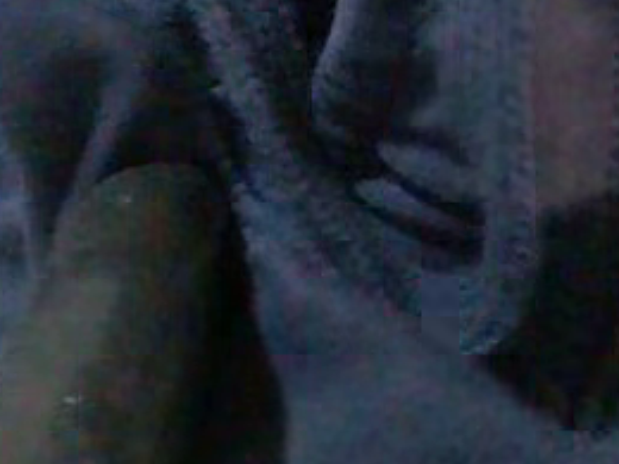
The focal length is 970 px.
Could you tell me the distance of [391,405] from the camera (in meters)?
0.092

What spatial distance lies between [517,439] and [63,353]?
0.149 ft

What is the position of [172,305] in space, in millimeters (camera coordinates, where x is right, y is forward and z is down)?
(-11, 80, 6)

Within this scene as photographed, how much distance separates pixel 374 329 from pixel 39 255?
38 millimetres

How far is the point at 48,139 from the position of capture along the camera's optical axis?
0.101 meters

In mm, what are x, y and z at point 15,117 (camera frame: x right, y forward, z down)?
(-30, 101, -12)

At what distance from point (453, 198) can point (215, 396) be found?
0.030 m

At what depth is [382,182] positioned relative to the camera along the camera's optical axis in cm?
9.8

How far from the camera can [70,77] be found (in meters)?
0.098

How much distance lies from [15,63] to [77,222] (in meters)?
0.020

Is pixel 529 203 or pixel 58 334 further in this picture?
pixel 529 203

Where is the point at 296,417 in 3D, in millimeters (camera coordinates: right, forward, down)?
(-1, 94, 18)

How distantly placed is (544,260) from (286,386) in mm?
28

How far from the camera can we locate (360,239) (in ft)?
0.317

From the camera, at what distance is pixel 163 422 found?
0.237 feet

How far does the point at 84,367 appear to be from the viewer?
68 millimetres

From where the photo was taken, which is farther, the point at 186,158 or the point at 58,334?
the point at 186,158

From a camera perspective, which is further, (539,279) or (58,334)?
(539,279)

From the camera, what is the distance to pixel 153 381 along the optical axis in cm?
7.2

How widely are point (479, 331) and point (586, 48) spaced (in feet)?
0.099

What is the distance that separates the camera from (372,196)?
0.098 m
